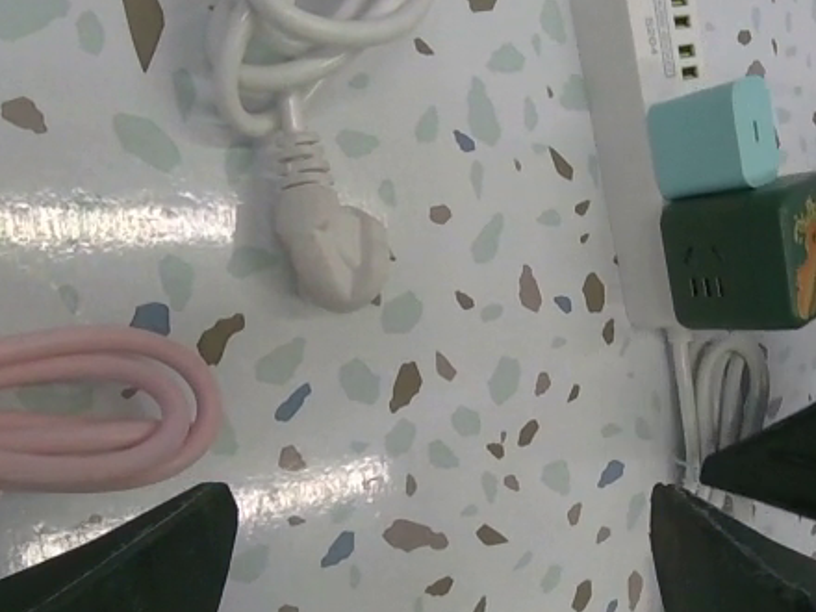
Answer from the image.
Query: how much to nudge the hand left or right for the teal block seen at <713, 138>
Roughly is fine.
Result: right 0.10 metres
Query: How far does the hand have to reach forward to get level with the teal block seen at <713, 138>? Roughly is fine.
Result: 0.18 metres
